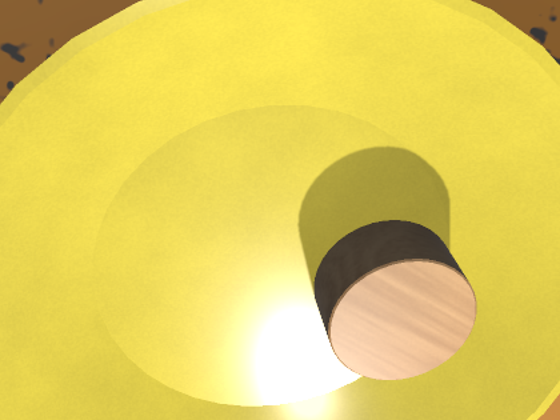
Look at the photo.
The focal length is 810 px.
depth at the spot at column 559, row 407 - 0.276 meters.
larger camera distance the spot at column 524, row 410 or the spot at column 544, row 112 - The spot at column 524, row 410.
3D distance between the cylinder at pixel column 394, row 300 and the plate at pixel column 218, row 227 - 0.050 meters.
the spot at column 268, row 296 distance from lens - 0.229 meters.
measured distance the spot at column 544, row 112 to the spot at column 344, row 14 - 0.055 meters.
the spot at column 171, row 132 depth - 0.199 meters.
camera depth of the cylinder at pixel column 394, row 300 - 0.210 meters.
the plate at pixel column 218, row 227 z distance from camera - 0.215 meters.
